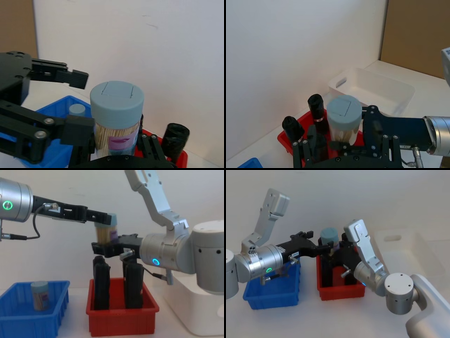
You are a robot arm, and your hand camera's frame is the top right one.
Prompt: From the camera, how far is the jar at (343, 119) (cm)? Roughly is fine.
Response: 18 cm.

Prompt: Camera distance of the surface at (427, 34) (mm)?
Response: 730 mm.

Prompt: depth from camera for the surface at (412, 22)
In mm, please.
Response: 755 mm.

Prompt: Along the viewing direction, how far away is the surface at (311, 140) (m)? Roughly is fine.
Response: 0.16 m.

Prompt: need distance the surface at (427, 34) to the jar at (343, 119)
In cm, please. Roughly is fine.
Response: 79 cm.

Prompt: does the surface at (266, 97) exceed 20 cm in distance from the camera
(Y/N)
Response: Y.

